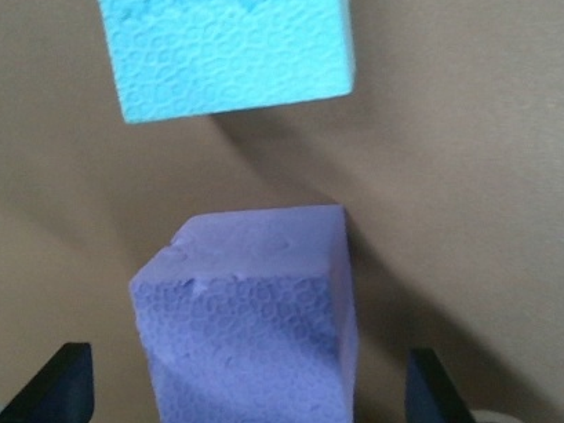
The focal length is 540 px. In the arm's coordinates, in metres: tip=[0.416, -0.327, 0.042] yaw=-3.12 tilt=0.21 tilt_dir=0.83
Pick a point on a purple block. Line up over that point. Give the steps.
Purple block: pixel (250, 349)
Going straight down, the gripper lands at: (250, 374)
Offset right in the image ≈ 0.002 m
Offset up in the image ≈ 0.014 m
Image right, in the arm's axes = (cos(yaw), sin(yaw)) = (cos(-3.12), sin(-3.12)) = (-1.000, -0.022)
Image up, in the arm's axes = (-sin(yaw), cos(yaw)) = (0.022, -1.000)
Move = offset right × image right + offset up × image up = 0.002 × (-1.000, -0.022) + 0.014 × (0.022, -1.000) = (-0.002, -0.014) m
Target = tip + move = (0.416, -0.327) + (-0.002, -0.014) = (0.414, -0.341) m
Distance to move = √((-0.002)² + (-0.014)²) = 0.014 m
Lined up to begin with (within 0.02 m)? 0.014 < 0.02, so yes
